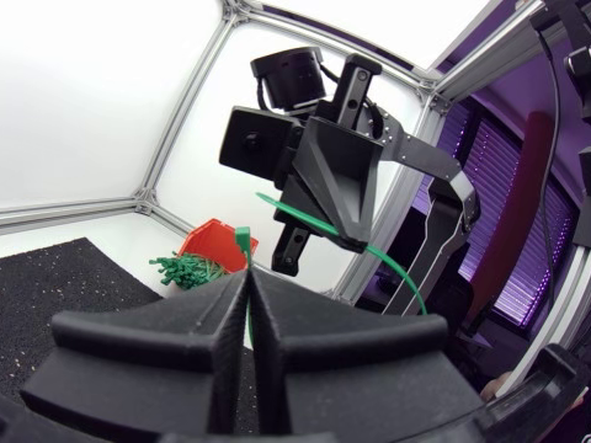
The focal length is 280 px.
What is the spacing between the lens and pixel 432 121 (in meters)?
0.75

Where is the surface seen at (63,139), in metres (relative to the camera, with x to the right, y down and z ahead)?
(-0.490, -0.170, 0.424)

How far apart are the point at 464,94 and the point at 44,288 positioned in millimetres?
1042

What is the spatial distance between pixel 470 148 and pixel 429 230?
2511 millimetres

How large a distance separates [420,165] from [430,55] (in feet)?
1.65

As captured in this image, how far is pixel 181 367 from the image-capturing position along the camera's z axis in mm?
36

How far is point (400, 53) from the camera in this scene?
2.193 ft

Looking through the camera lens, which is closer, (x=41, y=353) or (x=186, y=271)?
(x=41, y=353)

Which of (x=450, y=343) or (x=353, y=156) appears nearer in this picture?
(x=353, y=156)

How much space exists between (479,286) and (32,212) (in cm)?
258.2

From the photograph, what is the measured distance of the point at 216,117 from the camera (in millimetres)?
816

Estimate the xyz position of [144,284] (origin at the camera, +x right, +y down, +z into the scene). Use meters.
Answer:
(-0.289, 0.130, 0.479)

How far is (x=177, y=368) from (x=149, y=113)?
834mm

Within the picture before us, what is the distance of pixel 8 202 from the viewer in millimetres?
331

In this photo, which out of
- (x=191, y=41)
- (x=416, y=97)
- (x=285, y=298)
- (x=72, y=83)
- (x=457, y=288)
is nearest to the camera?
(x=285, y=298)

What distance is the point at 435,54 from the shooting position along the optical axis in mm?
585

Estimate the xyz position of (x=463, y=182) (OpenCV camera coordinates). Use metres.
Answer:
(0.274, -0.055, 0.389)

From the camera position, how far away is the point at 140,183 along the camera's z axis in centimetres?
82.5

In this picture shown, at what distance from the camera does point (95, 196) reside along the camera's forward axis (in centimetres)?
62.6

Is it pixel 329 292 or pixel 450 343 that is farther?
pixel 450 343

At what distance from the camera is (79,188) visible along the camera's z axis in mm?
547

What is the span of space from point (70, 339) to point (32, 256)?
19.77 inches

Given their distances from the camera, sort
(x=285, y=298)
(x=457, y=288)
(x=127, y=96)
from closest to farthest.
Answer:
(x=285, y=298) → (x=127, y=96) → (x=457, y=288)
